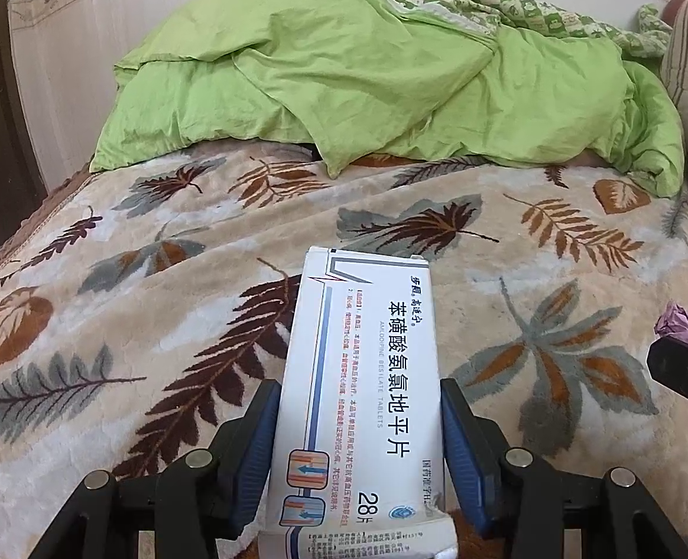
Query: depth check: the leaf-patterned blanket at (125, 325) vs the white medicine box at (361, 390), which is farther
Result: leaf-patterned blanket
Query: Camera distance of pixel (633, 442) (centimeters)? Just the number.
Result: 14.3
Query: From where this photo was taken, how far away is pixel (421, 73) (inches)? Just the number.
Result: 17.0
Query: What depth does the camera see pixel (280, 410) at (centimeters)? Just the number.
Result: 10.5
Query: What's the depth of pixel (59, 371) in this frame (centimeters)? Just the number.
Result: 19.9
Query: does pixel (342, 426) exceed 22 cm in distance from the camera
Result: nope
